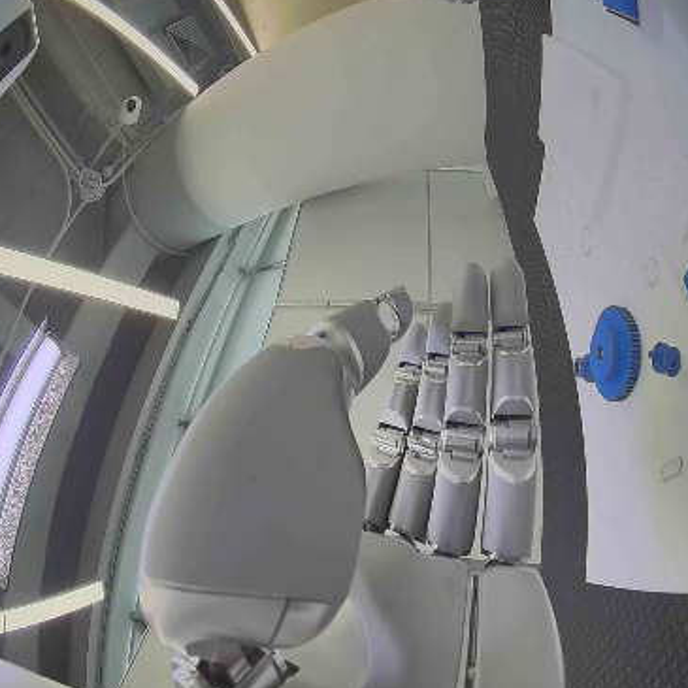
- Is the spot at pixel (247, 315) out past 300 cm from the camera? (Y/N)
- N
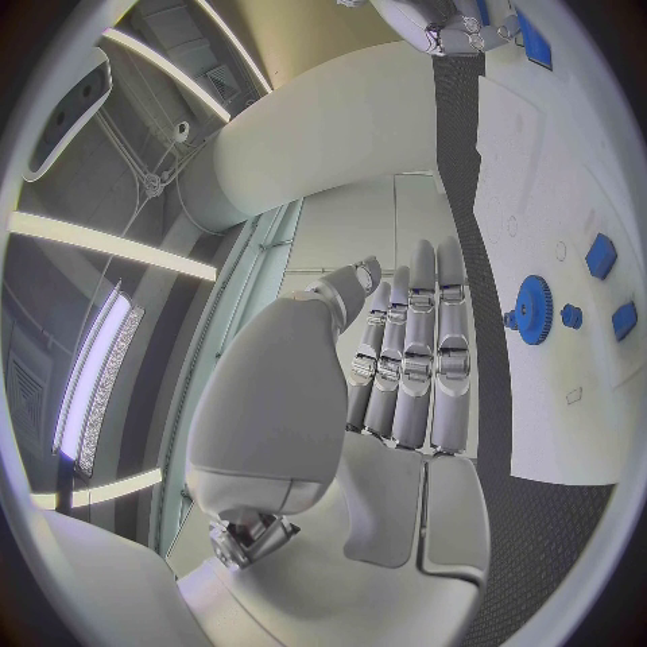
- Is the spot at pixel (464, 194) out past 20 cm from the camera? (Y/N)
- Y
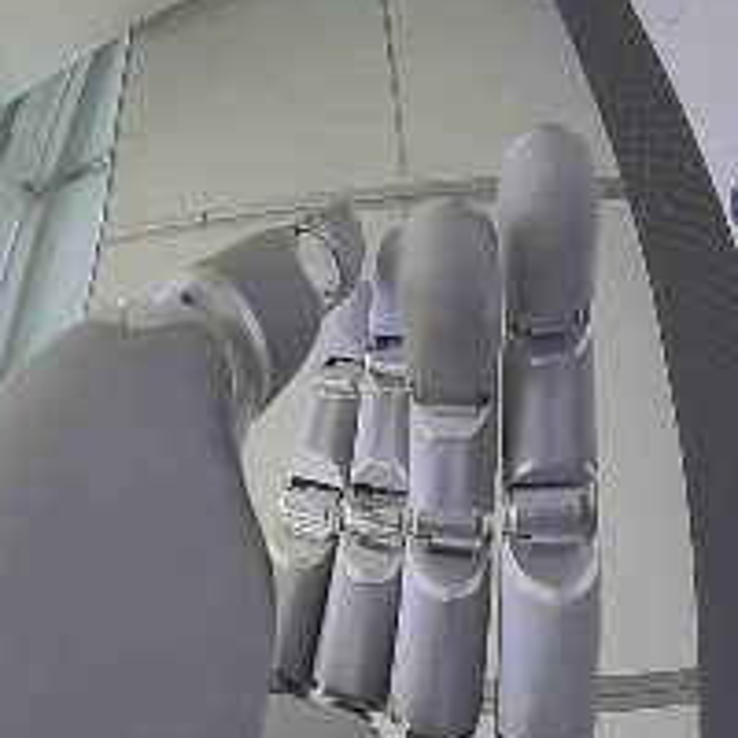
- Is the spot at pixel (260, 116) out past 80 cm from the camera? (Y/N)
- Y
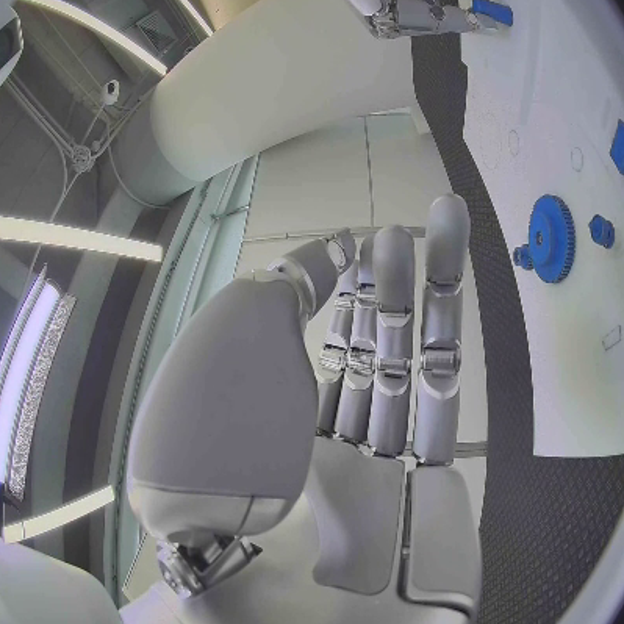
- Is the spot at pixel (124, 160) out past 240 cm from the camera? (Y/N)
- N
